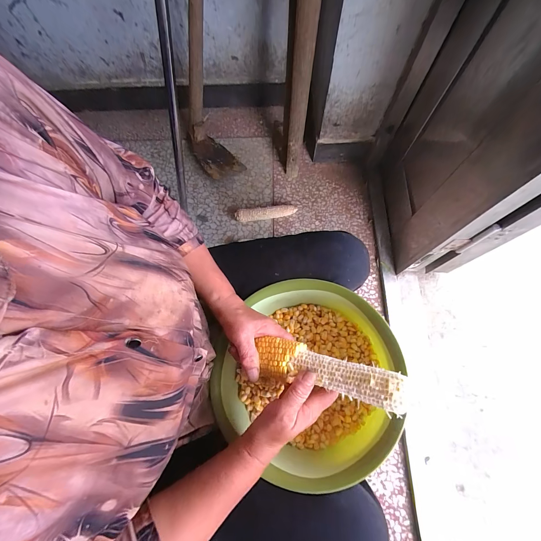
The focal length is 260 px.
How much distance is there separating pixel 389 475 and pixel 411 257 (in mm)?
577

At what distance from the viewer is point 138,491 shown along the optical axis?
0.740ft

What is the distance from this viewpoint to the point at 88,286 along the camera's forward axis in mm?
206

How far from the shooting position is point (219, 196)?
0.980 meters

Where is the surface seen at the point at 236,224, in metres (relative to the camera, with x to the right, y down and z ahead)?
(-0.120, -0.163, 0.937)

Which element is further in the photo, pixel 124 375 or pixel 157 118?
pixel 157 118

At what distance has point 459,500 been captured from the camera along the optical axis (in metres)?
0.670

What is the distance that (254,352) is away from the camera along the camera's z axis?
339mm

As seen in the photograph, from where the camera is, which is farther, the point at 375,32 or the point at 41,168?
the point at 375,32

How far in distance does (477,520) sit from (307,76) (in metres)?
1.228

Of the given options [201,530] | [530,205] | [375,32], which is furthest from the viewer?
[375,32]

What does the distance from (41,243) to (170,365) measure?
0.489ft

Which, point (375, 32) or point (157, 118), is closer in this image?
point (375, 32)

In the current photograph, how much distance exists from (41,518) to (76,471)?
0.086 feet

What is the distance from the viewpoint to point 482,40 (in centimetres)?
52.7

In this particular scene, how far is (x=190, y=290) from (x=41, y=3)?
112.9 centimetres

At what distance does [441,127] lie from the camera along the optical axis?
2.833 ft

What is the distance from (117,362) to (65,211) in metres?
0.127

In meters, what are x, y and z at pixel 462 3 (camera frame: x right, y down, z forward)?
(0.421, -0.584, 0.573)

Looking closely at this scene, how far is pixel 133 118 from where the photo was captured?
1.087 m

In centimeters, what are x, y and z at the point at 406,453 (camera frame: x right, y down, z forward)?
(36.6, 49.1, 70.3)

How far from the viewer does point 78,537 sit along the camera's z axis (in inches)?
7.78

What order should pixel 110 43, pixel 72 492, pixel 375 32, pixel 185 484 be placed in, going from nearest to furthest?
pixel 72 492
pixel 185 484
pixel 375 32
pixel 110 43
